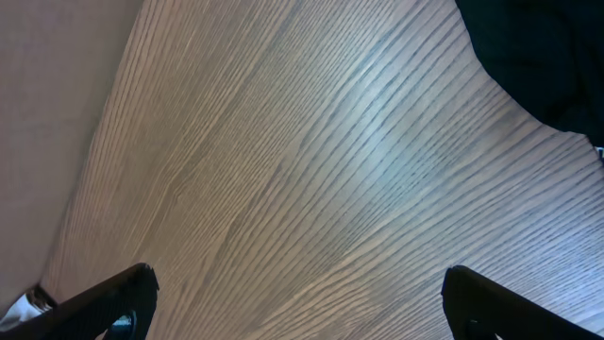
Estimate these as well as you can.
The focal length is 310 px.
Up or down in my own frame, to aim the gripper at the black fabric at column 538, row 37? up
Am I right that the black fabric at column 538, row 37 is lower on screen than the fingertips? no
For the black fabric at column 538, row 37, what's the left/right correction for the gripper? right by 170 millimetres
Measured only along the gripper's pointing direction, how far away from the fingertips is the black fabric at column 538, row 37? 165 millimetres
